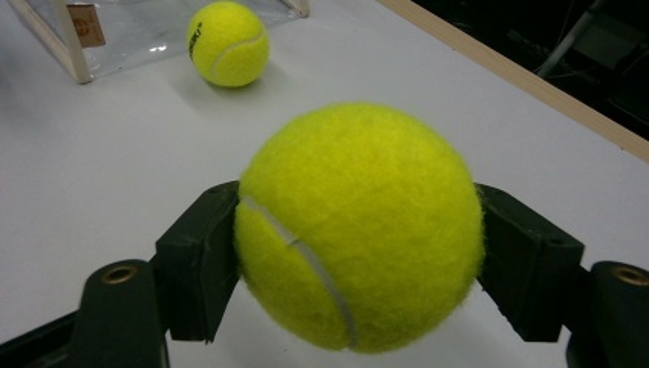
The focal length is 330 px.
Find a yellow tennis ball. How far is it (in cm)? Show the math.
Pixel: (225, 29)
Edge pixels: (187, 44), (268, 44)
Apparent size = 268 - 187 = 81 px
Physical size ≈ 6.2 cm
Depth = focal length * physical size / apparent size = 330 * 6.2 / 81 = 25.3 cm
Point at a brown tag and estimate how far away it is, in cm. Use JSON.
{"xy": [84, 22], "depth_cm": 24.7}
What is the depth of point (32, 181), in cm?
21.2
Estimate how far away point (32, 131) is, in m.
0.236
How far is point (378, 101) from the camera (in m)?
0.312
